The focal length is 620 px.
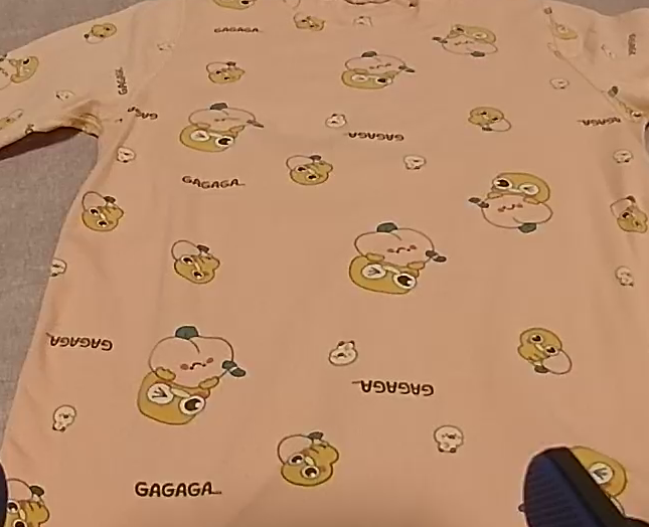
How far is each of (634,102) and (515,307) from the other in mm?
202

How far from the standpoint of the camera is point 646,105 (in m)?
0.375

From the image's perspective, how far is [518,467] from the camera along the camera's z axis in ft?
0.767

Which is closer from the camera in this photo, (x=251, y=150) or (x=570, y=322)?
(x=570, y=322)

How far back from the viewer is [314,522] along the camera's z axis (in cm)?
22.0

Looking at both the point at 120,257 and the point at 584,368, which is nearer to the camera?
the point at 584,368

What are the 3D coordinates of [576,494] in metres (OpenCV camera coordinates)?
(0.042, 0.038, 0.092)

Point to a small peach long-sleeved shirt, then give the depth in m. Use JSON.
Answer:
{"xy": [342, 266], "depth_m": 0.296}

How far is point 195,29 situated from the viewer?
0.422 m

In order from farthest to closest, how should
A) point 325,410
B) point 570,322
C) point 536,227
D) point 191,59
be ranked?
point 191,59, point 536,227, point 570,322, point 325,410

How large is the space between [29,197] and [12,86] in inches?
5.04

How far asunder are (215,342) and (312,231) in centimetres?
7.7

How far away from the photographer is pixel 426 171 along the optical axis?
0.338m

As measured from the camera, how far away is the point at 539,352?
0.268m

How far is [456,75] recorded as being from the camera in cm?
39.5

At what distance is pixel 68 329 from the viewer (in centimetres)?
26.9

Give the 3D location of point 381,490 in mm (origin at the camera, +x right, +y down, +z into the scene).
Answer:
(23, 88, 228)

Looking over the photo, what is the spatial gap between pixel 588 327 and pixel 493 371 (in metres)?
0.056
